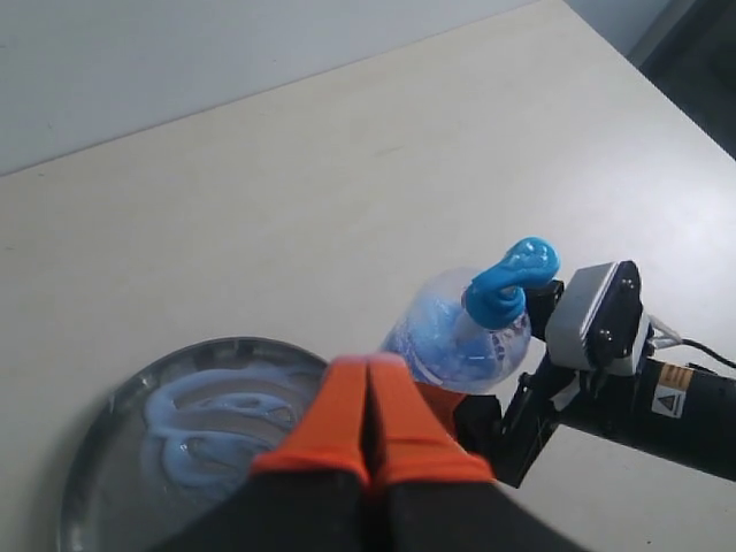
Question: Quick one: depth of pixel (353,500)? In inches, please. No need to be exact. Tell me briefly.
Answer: Pixel (353,500) sits 3 inches from the camera.

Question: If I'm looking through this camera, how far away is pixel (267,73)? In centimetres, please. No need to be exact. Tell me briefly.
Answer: Pixel (267,73) lies at roughly 64 centimetres from the camera.

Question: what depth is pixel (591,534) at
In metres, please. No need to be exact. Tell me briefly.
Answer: In camera coordinates, pixel (591,534) has a depth of 0.50 metres.

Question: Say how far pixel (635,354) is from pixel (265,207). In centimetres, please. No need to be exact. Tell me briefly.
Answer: In the real scene, pixel (635,354) and pixel (265,207) are separated by 39 centimetres, point to point.

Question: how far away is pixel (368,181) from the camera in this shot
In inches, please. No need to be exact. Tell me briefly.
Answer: Relative to the camera, pixel (368,181) sits at a depth of 25 inches.

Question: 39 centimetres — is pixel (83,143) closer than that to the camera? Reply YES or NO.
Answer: NO.

